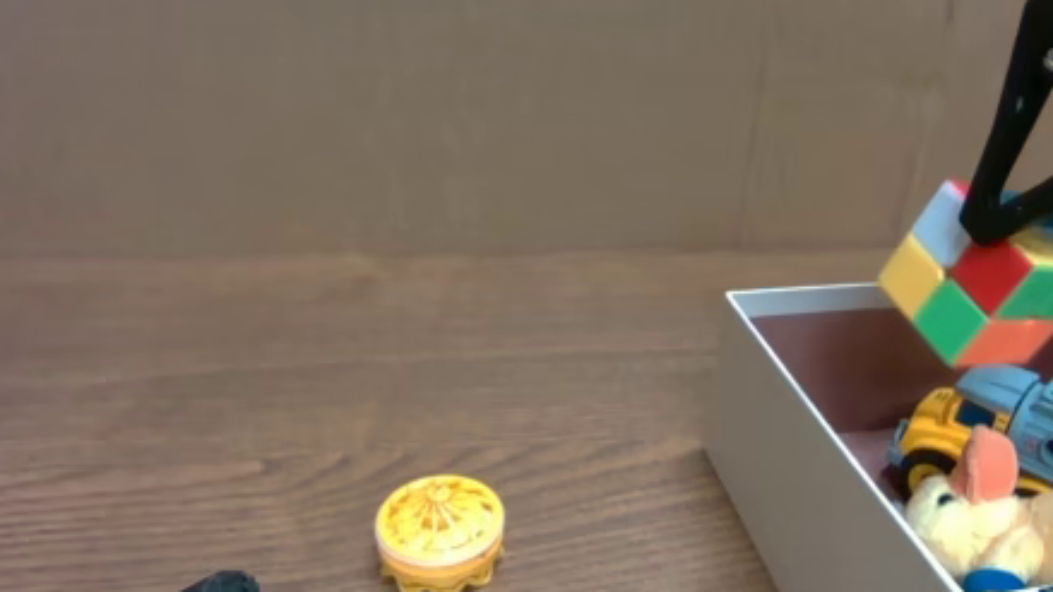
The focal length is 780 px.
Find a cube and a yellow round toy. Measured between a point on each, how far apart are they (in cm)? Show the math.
Cube: pixel (989, 299), depth: about 28.0 cm
Yellow round toy: pixel (438, 528), depth: about 31.4 cm
Offset in the image plane: about 22.5 cm
Depth offset = 31.4 - 28.0 = 3.4 cm
Distance = sqrt(offset in the image plane^2 + depth offset^2) = sqrt(22.5^2 + 3.4^2) = 22.8 cm
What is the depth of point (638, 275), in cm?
59.4
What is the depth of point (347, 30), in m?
0.513
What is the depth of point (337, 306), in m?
0.517
